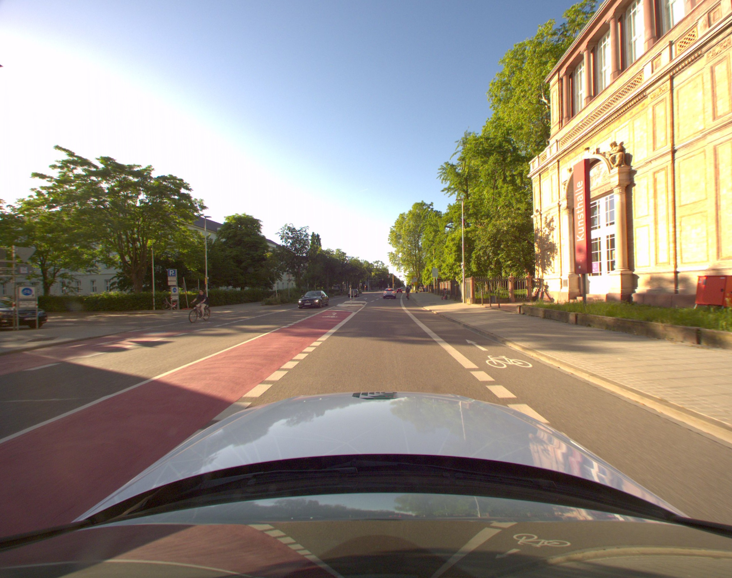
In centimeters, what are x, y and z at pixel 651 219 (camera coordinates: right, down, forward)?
(1198, -288, 1170)

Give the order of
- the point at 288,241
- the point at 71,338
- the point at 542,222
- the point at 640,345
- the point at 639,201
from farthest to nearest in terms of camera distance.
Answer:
the point at 288,241
the point at 542,222
the point at 639,201
the point at 71,338
the point at 640,345

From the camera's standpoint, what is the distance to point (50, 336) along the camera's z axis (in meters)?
10.8

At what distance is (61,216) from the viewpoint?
2400 cm

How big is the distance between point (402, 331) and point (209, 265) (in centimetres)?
2612

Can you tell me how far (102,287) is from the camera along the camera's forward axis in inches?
1683

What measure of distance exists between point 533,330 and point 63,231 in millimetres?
33849

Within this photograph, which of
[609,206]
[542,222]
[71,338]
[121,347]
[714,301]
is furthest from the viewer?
[542,222]

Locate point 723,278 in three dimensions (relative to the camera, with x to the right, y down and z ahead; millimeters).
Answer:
(11141, -273, 8664)

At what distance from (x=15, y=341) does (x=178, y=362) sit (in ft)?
31.1

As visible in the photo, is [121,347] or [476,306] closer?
[121,347]

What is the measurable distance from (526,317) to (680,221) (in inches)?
267

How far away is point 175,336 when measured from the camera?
9.34 m

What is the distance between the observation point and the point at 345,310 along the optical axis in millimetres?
18207

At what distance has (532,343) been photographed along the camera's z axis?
6.63 metres

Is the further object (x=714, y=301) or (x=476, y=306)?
(x=476, y=306)

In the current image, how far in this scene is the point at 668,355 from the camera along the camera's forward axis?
5107 mm

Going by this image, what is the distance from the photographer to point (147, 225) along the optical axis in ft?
76.3

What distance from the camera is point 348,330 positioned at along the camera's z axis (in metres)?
9.79

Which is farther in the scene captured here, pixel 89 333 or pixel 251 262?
pixel 251 262

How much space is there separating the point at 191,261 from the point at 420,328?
85.7 feet

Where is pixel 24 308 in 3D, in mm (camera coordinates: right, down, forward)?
(-16795, 985, 13257)

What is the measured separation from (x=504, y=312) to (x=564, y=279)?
20.8 feet
